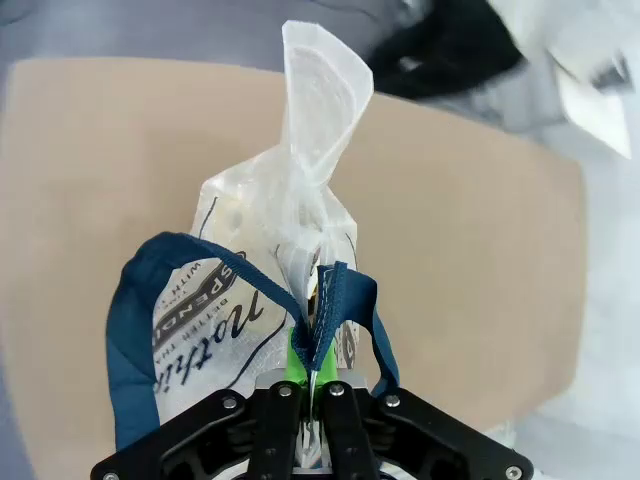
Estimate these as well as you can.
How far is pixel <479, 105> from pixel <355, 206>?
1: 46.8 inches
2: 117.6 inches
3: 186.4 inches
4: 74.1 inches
1: 46.8 inches
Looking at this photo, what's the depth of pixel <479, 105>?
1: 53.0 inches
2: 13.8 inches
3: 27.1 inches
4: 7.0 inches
1: 53.0 inches
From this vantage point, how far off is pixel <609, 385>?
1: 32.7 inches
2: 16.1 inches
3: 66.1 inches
1: 32.7 inches
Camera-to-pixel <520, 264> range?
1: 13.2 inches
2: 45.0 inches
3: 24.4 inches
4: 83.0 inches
3: 24.4 inches
